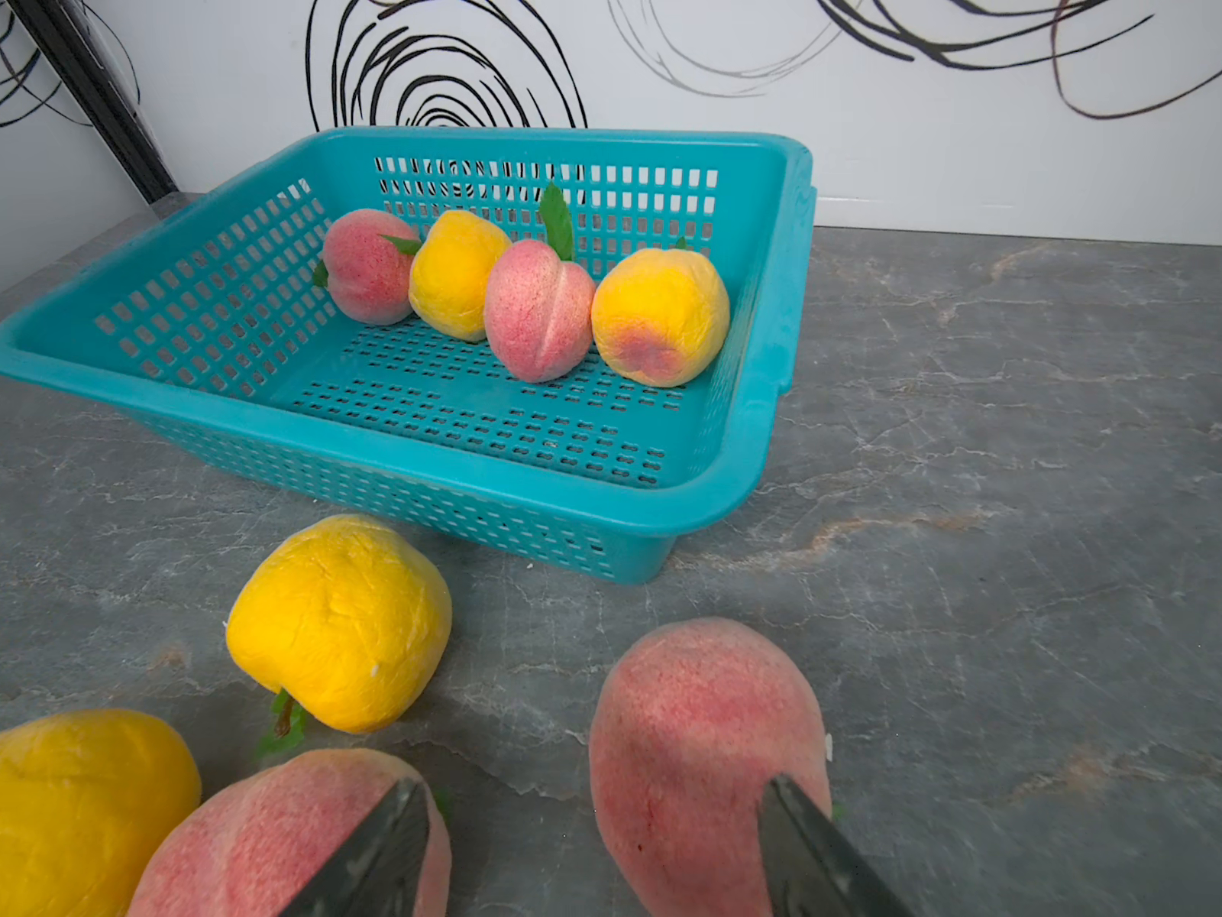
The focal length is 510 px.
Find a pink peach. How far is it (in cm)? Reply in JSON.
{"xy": [540, 288], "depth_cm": 28.3}
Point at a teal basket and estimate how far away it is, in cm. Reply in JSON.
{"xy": [265, 371], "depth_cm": 34.7}
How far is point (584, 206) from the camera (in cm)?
34.3
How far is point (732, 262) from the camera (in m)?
0.32
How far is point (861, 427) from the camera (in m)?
0.29
